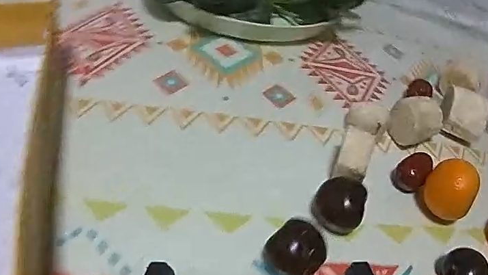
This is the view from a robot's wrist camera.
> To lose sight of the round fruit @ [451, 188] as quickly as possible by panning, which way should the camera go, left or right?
left
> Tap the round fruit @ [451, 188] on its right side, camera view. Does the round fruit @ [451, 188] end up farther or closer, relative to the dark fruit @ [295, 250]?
closer
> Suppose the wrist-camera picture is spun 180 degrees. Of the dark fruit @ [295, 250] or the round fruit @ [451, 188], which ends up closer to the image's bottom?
the round fruit
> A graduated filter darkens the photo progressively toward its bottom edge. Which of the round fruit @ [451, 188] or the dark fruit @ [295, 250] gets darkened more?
the dark fruit
